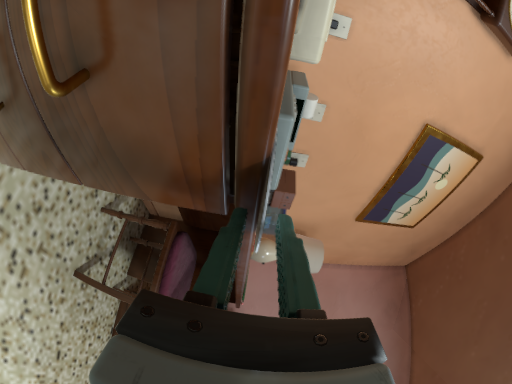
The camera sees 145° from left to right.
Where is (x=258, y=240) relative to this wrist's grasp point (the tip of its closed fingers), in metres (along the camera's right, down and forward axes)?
(-0.003, 0.012, -0.023)

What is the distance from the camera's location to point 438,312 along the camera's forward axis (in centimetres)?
103.3

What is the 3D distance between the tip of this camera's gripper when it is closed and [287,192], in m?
0.385

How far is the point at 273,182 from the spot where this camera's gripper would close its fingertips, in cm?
24.1

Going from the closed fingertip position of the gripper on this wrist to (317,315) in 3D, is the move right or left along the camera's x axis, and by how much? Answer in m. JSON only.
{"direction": "right", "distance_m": 0.019}

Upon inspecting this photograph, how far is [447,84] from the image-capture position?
0.404 m

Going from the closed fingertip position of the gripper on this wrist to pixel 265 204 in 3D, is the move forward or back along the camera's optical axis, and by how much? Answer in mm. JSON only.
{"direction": "back", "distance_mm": 36}

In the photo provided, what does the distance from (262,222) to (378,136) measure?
72.9 centimetres

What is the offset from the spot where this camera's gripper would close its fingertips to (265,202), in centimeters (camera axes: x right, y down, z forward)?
(0.1, -1.6, -3.7)

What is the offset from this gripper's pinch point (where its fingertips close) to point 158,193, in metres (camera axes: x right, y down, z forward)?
(-0.107, -0.022, 0.030)

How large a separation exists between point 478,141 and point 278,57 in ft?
3.677

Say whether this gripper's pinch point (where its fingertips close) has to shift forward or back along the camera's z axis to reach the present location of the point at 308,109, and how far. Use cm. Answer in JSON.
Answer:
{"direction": "forward", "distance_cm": 32.0}

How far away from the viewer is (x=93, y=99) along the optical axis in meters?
0.108

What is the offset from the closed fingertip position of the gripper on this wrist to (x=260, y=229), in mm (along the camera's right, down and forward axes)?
(-2, 2, -30)

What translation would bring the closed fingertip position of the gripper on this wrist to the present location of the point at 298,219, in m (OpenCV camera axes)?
(0.245, 0.139, 1.001)

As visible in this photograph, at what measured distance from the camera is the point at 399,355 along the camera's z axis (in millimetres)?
1120

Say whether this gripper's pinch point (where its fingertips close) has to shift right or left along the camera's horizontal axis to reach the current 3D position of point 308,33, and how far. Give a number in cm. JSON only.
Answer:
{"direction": "right", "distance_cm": 5.3}

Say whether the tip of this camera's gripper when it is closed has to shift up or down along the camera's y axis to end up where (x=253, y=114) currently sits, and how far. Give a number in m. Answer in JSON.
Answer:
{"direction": "up", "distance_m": 0.067}

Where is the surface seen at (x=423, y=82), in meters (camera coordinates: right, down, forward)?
(0.555, -0.363, 0.438)

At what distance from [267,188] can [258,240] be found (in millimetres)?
40
